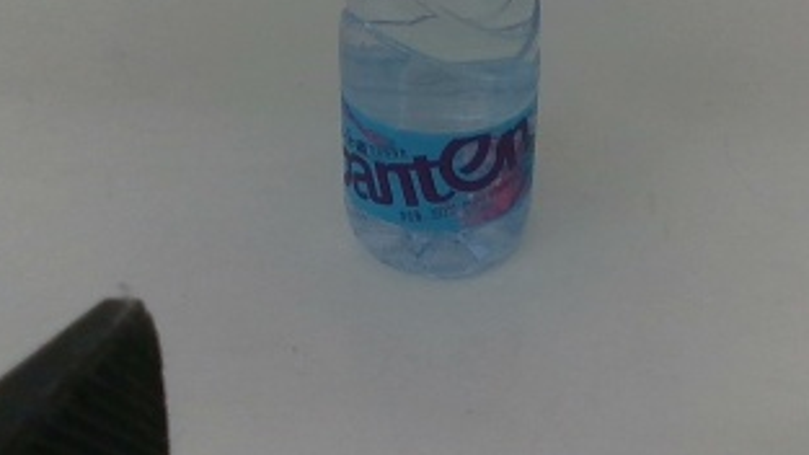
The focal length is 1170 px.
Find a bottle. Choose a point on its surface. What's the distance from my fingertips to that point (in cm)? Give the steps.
Where the fingertips would meet: at (525, 384), depth: about 11.9 cm
Bottle: at (440, 21), depth: about 34.3 cm
Forward = object depth - fingertip depth = 34.3 - 11.9 = 22.4 cm
Right of the fingertips: about -1.2 cm
Down from the fingertips: about -4.6 cm
Distance = sqrt(forward^2 + right^2 + down^2) = sqrt(22.4^2 + (-1.2)^2 + (-4.6)^2) = 22.9 cm
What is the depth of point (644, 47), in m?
0.547
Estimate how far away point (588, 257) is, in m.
0.408
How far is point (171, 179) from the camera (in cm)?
43.6
